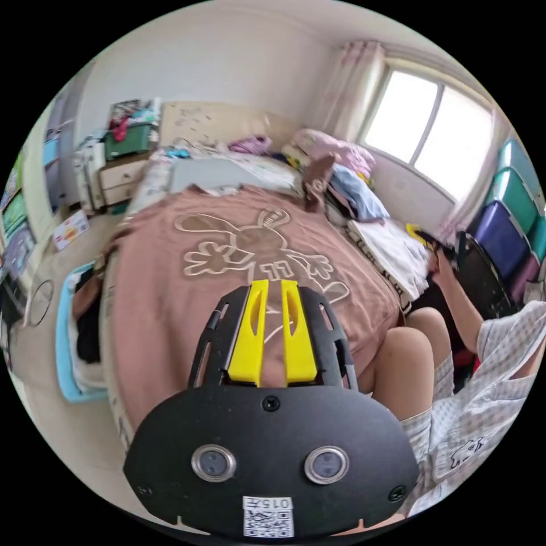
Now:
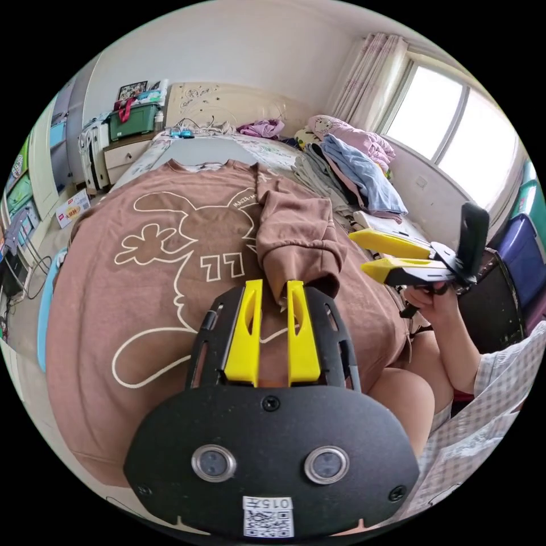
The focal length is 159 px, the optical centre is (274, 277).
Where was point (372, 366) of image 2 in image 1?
[379, 325]
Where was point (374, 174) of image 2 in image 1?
[361, 190]
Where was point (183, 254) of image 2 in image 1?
[247, 264]
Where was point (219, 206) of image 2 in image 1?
[253, 226]
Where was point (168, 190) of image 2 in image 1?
[203, 212]
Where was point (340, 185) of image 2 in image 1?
[334, 200]
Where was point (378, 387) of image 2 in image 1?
[386, 338]
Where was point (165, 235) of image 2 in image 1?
[224, 250]
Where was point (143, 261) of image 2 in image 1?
[216, 270]
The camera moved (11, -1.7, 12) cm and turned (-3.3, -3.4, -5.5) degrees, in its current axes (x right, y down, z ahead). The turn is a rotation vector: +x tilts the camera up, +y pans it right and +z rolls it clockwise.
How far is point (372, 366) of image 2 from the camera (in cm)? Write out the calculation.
In image 1: (379, 325)
Lens distortion: too large to triangulate
Estimated depth ≈ 20.0 cm
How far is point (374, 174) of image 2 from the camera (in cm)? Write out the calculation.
In image 1: (361, 190)
Lens distortion: too large to triangulate
Estimated depth ≈ 46.8 cm
